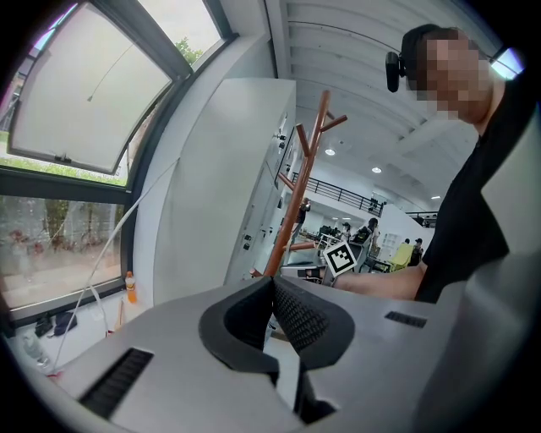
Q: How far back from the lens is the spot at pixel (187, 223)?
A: 49.6 centimeters.
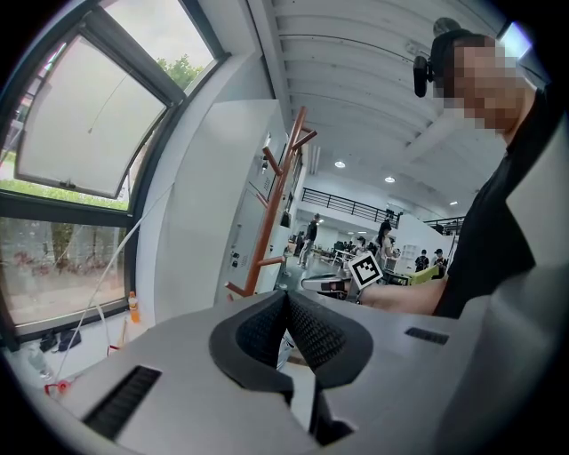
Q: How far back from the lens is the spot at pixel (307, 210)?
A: 469.6 centimeters.
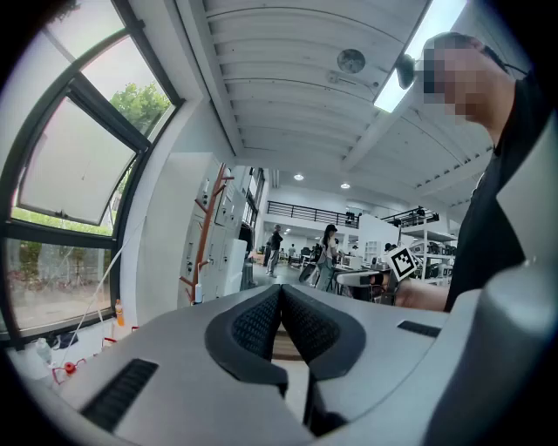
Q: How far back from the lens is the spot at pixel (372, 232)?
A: 569.5 centimeters.
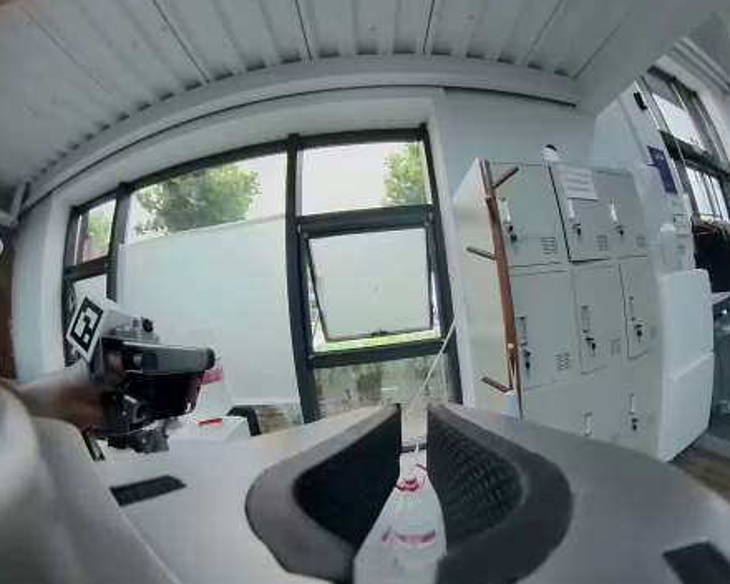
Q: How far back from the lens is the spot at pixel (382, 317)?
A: 176.7 centimeters.
